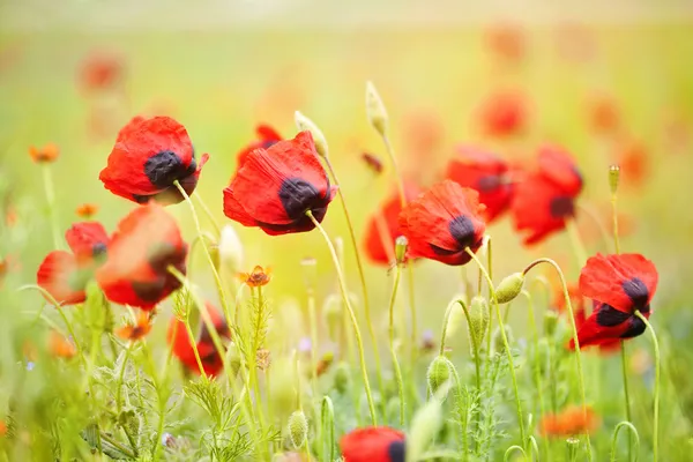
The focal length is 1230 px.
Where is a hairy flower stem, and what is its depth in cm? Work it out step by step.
Location: (350, 314)
Opposite edges: (308, 210), (375, 423)
Size in pixels = sqrt((375 - 308)^2 + (423 - 210)^2) = 223 px
True size ≈ 10.6 cm
Distance = focal length * true size / size in pixels = 1230 * 10.6 / 223 = 58.5 cm
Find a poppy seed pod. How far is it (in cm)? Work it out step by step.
Location: (375, 110)
Opposite edges: (369, 82), (382, 135)
Size in pixels = sqrt((382 - 369)^2 + (135 - 82)^2) = 55 px
True size ≈ 3.1 cm
Distance = focal length * true size / size in pixels = 1230 * 3.1 / 55 = 69.3 cm
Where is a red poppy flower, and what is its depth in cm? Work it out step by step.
Location: (280, 187)
Opposite edges: (228, 216), (321, 165)
Size in pixels = sqrt((321 - 228)^2 + (216 - 165)^2) = 106 px
True size ≈ 5.1 cm
Distance = focal length * true size / size in pixels = 1230 * 5.1 / 106 = 59.2 cm
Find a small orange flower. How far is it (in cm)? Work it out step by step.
Location: (569, 422)
Opposite edges: (539, 426), (598, 418)
Size in pixels = sqrt((598 - 539)^2 + (426 - 418)^2) = 60 px
True size ≈ 2.9 cm
Distance = focal length * true size / size in pixels = 1230 * 2.9 / 60 = 59.5 cm
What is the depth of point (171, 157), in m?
0.593
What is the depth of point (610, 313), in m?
0.614
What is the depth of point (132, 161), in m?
0.591
